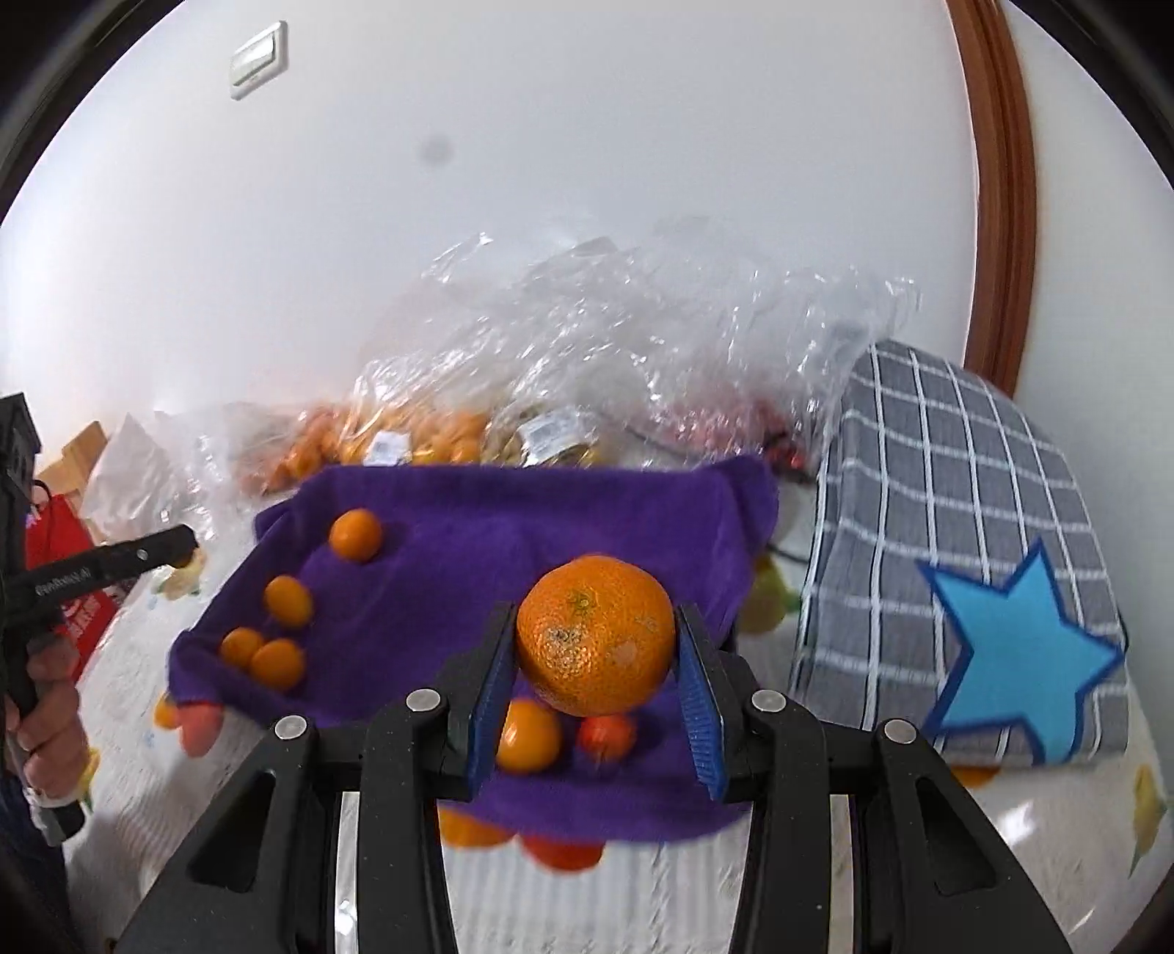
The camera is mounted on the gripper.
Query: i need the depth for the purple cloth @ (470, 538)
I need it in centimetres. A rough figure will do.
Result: 31
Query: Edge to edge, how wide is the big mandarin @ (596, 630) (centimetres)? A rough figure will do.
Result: 4
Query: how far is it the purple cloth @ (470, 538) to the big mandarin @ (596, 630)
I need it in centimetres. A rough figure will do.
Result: 23
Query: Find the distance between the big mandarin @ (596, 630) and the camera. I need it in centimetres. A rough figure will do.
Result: 10
